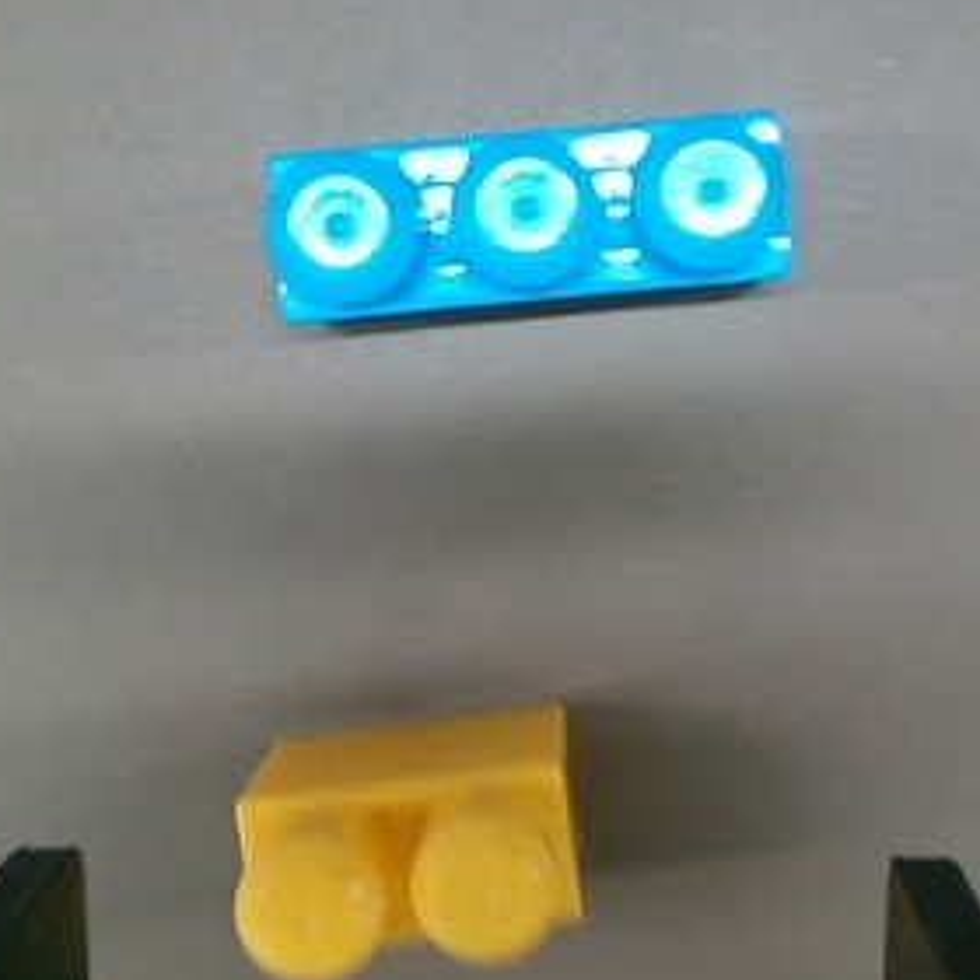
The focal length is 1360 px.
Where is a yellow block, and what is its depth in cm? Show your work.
Location: (400, 831)
Opposite edges: (247, 868), (573, 828)
Size in pixels = √((573 − 247)² + (868 − 828)²) = 328 px
True size ≈ 6.0 cm
Depth = focal length × true size / size in pixels = 1360 × 6.0 / 328 = 24.9 cm
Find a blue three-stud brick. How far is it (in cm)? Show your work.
Location: (656, 201)
Opposite edges: (271, 241), (787, 194)
Size in pixels = √((787 − 271)² + (241 − 194)²) = 518 px
True size ≈ 9.0 cm
Depth = focal length × true size / size in pixels = 1360 × 9.0 / 518 = 23.6 cm
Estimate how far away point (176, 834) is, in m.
0.292
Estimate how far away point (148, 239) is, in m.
0.286
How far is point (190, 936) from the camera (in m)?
0.294
